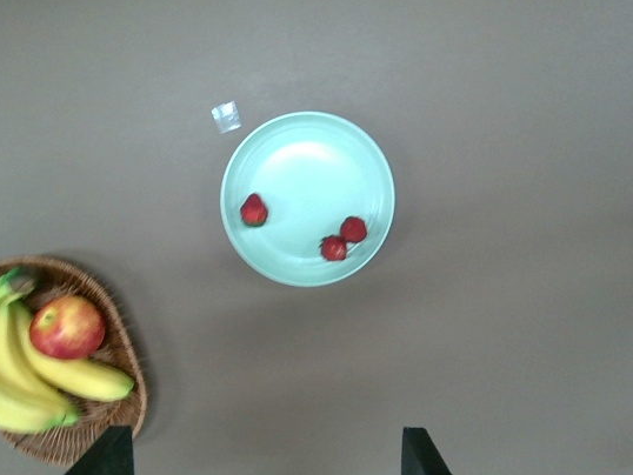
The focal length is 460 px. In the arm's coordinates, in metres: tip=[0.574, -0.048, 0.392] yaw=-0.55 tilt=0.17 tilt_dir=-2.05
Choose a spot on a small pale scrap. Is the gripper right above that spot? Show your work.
Small pale scrap: at (225, 118)
Spot straight below the gripper: (284, 231)
Gap right in the picture ≈ -0.064 m
Gap up in the picture ≈ 0.132 m
Picture right, in the arm's axes = (cos(yaw), sin(yaw)) = (cos(-0.55), sin(-0.55)) = (0.853, -0.523)
Picture up, in the arm's axes = (-sin(yaw), cos(yaw)) = (0.523, 0.853)
Move = gap right × picture right + gap up × picture up = -0.064 × (0.853, -0.523) + 0.132 × (0.523, 0.853) = (0.014, 0.146) m
New position = tip + move = (0.574, -0.048) + (0.014, 0.146) = (0.588, 0.098) m
Distance to move = √(0.014² + 0.146²) = 0.147 m
Lined up (within 0.02 m)? 0.147 ≥ 0.02, so no
